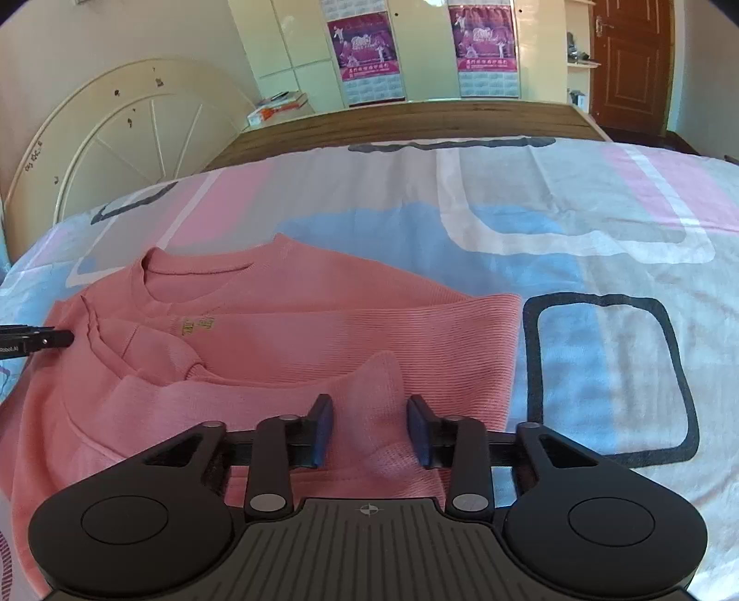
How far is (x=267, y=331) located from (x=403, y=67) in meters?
2.239

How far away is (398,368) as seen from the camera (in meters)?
0.151

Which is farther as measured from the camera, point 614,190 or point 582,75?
point 582,75

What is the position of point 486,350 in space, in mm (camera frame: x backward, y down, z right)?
(-167, 15, 61)

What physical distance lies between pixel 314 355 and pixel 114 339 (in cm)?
18.9

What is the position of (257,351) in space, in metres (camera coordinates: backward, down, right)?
(-0.207, 0.020, -0.069)

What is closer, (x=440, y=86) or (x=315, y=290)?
(x=315, y=290)

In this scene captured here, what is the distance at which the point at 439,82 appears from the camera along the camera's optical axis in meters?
1.782

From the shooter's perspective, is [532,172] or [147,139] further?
[147,139]

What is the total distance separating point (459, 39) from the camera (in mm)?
1521

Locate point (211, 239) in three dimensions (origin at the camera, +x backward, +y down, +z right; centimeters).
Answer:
(-32.4, -8.3, -16.2)

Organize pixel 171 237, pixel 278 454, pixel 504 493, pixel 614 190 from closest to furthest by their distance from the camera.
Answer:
1. pixel 278 454
2. pixel 504 493
3. pixel 614 190
4. pixel 171 237

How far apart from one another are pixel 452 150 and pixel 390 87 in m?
2.035

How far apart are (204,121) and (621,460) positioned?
2.049 meters

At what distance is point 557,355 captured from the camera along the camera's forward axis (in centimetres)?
16.8

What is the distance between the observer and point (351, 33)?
1593 millimetres

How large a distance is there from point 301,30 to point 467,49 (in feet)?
3.470

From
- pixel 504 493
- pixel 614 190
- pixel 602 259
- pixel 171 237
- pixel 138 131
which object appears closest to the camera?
pixel 504 493

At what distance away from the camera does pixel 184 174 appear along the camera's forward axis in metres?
1.411

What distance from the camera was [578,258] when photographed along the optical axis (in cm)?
20.5

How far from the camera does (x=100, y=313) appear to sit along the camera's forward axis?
0.921 ft

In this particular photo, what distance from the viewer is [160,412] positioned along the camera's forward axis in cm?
15.3

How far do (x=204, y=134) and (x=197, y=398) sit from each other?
1.881m
